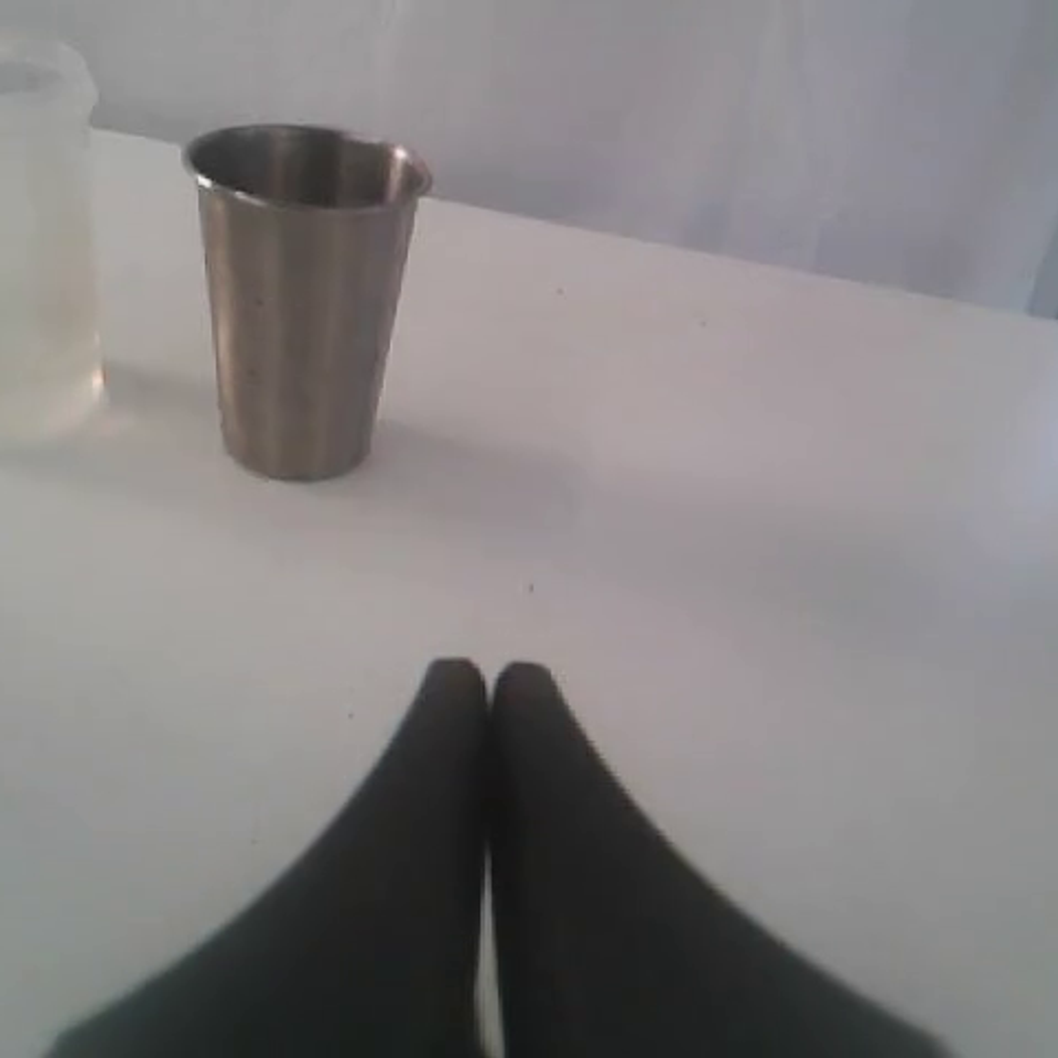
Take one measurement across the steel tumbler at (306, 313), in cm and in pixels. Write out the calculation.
Real size: about 14.0 cm
Edges: (306, 126), (306, 481)
Apparent size = 481 - 126 = 355 px
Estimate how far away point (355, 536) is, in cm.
42.8
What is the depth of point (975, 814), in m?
0.343
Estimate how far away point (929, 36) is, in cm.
66.9
